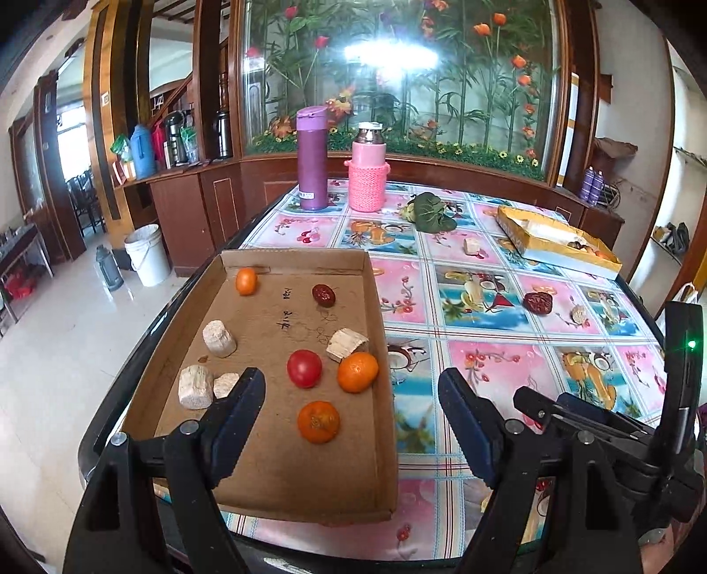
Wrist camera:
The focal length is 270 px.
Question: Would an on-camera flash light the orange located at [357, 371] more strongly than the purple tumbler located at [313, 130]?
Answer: yes

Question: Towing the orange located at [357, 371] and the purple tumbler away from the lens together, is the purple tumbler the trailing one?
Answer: no

